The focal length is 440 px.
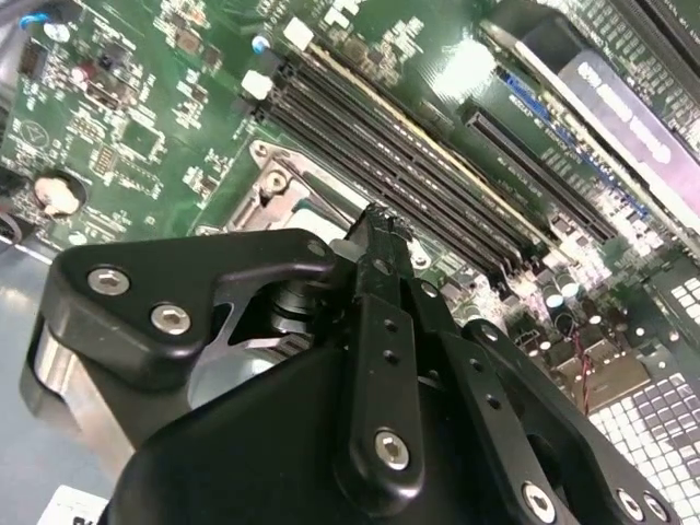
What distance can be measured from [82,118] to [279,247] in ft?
0.463

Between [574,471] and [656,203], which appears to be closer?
[574,471]

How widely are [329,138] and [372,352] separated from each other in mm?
124

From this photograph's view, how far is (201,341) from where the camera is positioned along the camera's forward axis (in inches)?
2.77

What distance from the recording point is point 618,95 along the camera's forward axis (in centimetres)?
10.1

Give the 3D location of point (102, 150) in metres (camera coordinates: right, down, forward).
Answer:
(-0.111, -0.050, 0.194)

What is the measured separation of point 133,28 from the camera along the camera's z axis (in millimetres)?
163

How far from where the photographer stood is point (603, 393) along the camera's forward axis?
22.4cm

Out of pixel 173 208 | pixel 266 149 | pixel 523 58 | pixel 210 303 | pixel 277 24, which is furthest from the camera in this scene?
pixel 173 208

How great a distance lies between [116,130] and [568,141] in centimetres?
19.1

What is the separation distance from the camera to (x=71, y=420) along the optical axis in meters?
0.076

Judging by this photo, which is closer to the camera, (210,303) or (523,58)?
(210,303)

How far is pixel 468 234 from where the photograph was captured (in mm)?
203

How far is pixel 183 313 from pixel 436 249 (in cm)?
16.0

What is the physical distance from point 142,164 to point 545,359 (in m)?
0.233

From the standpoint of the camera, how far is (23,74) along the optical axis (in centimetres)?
17.7

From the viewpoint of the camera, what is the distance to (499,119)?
17.5 centimetres

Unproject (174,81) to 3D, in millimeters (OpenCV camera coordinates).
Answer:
(-70, -72, 174)

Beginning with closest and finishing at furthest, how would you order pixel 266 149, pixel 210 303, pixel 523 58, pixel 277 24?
pixel 210 303
pixel 523 58
pixel 277 24
pixel 266 149

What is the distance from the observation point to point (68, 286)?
66 millimetres

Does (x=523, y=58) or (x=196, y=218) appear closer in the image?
(x=523, y=58)

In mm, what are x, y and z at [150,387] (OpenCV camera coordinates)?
(-32, 20, 69)

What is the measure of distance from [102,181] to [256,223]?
76 millimetres
